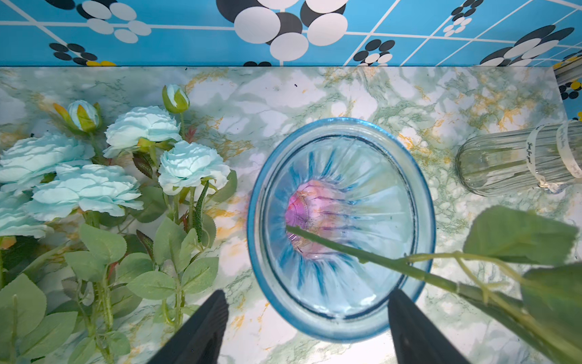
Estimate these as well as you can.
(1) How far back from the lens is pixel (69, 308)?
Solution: approx. 0.25 meters
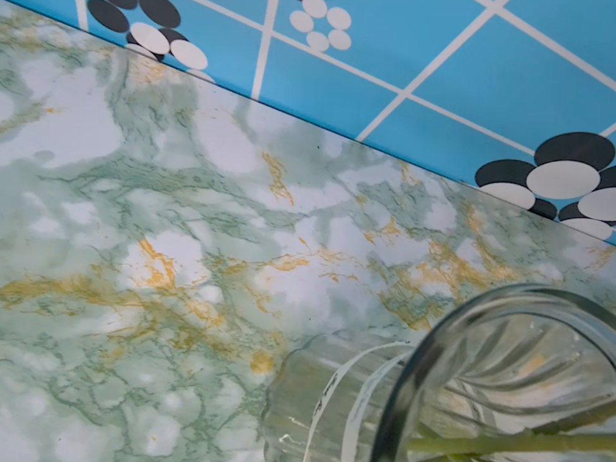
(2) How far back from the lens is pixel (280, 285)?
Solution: approx. 0.31 meters
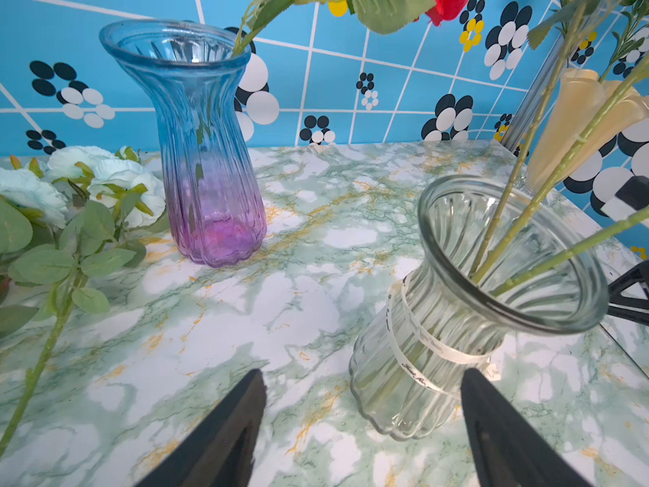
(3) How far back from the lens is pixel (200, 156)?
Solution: approx. 0.27 meters
